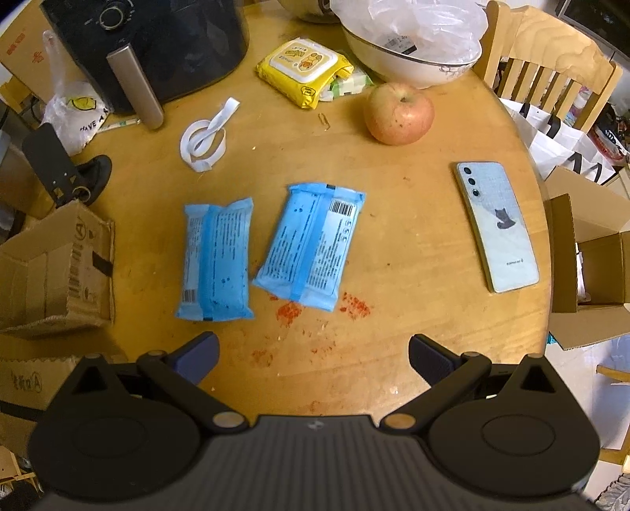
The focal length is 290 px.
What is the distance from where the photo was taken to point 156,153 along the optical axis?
338 millimetres

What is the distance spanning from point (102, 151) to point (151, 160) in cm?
12.3

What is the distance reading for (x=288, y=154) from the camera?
1.060 feet

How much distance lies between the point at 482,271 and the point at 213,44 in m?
0.44

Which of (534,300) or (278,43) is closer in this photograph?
(534,300)

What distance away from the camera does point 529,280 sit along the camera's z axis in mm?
262

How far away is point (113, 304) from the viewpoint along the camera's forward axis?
0.929 feet

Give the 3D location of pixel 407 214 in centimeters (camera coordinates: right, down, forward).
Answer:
(10.0, -5.4, 29.8)

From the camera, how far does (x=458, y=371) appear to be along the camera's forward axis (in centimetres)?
7.6

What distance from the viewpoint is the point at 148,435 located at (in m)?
0.04

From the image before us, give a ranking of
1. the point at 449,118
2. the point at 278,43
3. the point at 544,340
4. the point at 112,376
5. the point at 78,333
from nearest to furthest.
the point at 112,376 < the point at 544,340 < the point at 78,333 < the point at 449,118 < the point at 278,43

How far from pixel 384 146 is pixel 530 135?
0.975ft

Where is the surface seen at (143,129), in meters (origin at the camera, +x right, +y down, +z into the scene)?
(-0.259, -0.207, 0.353)

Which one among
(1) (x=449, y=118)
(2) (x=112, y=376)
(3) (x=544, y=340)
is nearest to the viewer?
(2) (x=112, y=376)

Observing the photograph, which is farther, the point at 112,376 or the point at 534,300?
the point at 534,300

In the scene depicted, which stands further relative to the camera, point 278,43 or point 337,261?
point 278,43

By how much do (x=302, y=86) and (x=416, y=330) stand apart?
30.7 cm

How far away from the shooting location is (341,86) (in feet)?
1.09

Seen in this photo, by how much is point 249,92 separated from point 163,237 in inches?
9.18

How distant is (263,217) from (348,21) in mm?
277

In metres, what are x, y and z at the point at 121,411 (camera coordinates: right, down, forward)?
(-0.044, 0.034, 0.050)

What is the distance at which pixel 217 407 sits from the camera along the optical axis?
0.06 meters

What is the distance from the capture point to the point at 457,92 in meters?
0.35
